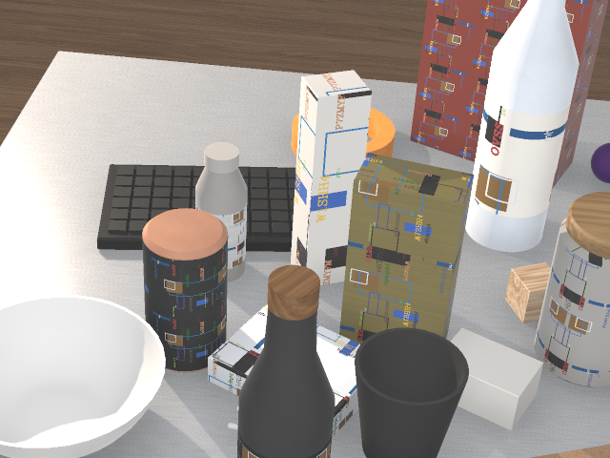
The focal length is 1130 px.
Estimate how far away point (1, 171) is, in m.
1.145
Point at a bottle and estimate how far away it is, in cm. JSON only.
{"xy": [225, 199], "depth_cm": 96.4}
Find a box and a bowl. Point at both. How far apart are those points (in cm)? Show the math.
Box: pixel (403, 246), depth ≈ 88.3 cm
Bowl: pixel (73, 375), depth ≈ 89.9 cm
Difference across the image ≈ 28.1 cm
Depth difference = 89.9 - 88.3 = 1.6 cm
Straight-line distance = sqrt(difference across the image^2 + depth difference^2) = sqrt(28.1^2 + 1.6^2) = 28.1 cm
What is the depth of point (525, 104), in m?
0.986
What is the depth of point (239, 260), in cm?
101.1
